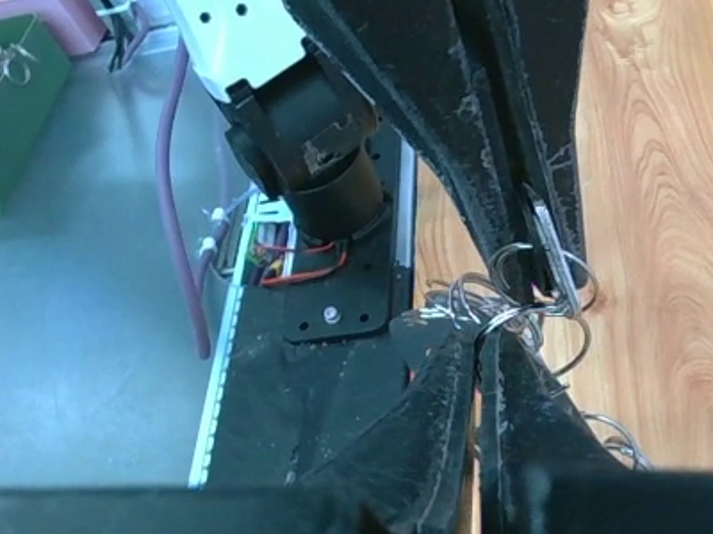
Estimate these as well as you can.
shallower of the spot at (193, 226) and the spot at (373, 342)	the spot at (373, 342)
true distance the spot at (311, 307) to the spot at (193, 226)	142 mm
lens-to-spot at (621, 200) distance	482 mm
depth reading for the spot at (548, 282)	132 mm
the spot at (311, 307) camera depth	506 mm
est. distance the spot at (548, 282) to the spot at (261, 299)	411 mm
